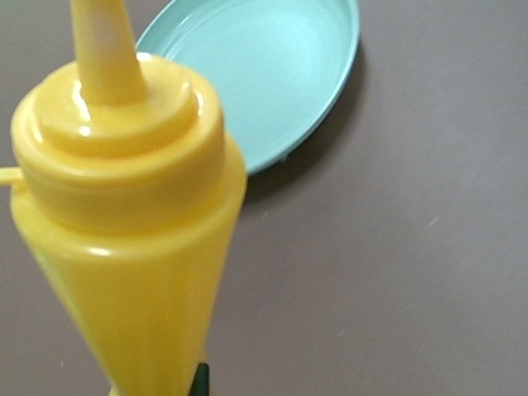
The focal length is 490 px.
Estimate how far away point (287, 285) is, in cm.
29.7
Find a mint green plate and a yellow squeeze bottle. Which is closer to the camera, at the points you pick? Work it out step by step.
Mint green plate: pixel (269, 25), depth: about 37.6 cm
Yellow squeeze bottle: pixel (127, 202), depth: about 7.0 cm
Compare the depths: 7.0 < 37.6
Closer to the camera: yellow squeeze bottle
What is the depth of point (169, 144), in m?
0.070
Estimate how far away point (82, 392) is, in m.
0.346
